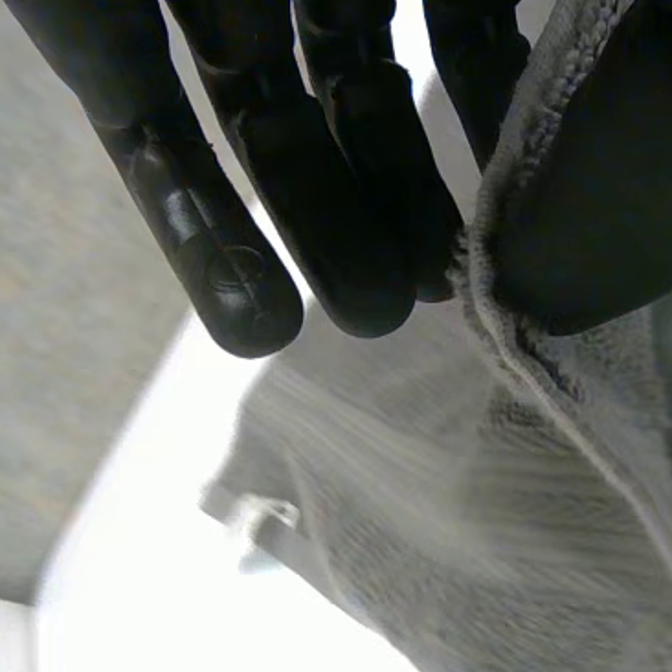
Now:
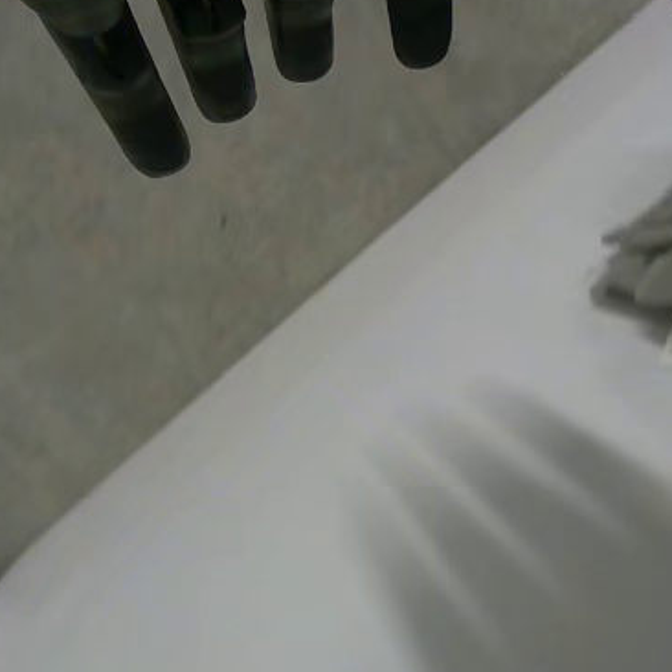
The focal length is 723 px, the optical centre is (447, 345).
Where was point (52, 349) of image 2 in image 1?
[0, 373]
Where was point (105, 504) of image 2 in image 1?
[107, 495]
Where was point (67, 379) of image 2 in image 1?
[25, 396]
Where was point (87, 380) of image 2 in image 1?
[45, 391]
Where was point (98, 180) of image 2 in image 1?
out of view
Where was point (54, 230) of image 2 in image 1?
out of view
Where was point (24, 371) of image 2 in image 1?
out of view
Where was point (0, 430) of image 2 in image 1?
out of view
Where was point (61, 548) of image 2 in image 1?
[82, 545]
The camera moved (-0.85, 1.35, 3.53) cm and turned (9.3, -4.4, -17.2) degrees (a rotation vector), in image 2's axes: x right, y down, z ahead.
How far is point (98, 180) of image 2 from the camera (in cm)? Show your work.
Match in image 1: out of view, so can't triangulate
Depth ≈ 57.9 cm
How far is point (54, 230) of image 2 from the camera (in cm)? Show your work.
Match in image 1: out of view, so can't triangulate
Depth ≈ 57.5 cm
